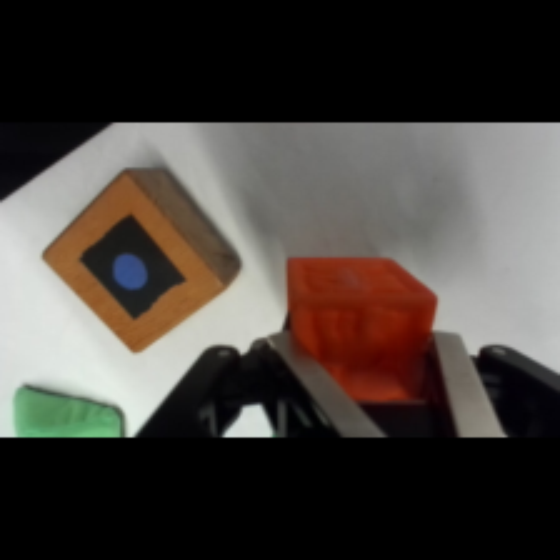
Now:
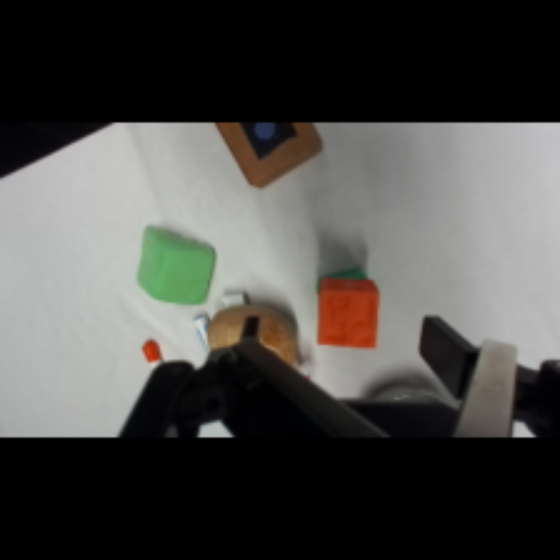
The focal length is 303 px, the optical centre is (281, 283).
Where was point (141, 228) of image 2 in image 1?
[13, 387]
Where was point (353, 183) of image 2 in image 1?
hidden
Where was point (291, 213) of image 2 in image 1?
hidden
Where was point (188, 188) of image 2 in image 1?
[60, 334]
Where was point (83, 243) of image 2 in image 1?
out of view
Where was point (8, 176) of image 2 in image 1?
out of view
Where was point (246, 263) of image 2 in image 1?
hidden
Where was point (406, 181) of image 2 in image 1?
hidden
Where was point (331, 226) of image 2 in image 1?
hidden
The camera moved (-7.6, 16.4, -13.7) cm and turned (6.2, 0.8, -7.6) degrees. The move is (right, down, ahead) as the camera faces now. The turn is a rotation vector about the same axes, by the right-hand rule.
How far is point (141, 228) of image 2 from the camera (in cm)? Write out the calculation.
Match in image 1: (13, 387)
Lens distortion: small
Corrected for the turn = (13, 387) rotated by (-6.2, -0.8, 7.6) degrees = (-19, 387)
Parallax in x = -19 - 141 = -160 px
Pixels from centre = -19 - 281 = -300 px
Depth = (focal length × move right - pixels from centre × move ahead) / parallax = (303 × (-7.6) - (-300) × (-13.7)) / (-160) = (-2302.8 - 4110) / (-160) = -6412.8 / (-160) = 40.1 cm
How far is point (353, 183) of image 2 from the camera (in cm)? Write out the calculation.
Match in image 1: hidden, so can't triangulate
Estimated depth ≈ 35.1 cm
